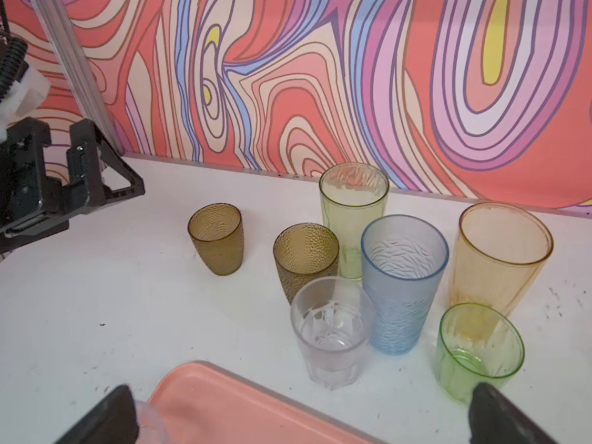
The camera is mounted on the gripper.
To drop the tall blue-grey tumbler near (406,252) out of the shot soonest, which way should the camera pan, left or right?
Left.
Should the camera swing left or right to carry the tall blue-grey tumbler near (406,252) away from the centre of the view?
Left.
